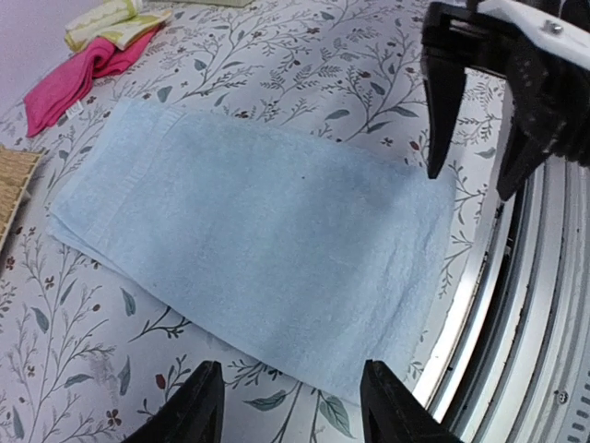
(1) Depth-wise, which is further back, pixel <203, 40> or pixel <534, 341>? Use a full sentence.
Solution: Of pixel <203, 40> and pixel <534, 341>, the more remote from the camera is pixel <203, 40>.
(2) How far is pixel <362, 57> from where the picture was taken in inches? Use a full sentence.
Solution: From where the picture was taken, pixel <362, 57> is about 13.0 inches away.
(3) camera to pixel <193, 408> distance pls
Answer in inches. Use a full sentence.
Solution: The camera sees pixel <193, 408> at a depth of 2.6 inches.
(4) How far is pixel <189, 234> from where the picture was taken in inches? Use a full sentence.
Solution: From the lens, pixel <189, 234> is about 9.5 inches away.
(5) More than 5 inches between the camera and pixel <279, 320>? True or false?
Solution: True
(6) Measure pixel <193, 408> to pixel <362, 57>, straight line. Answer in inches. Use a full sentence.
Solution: distance from pixel <193, 408> to pixel <362, 57> is roughly 14.6 inches
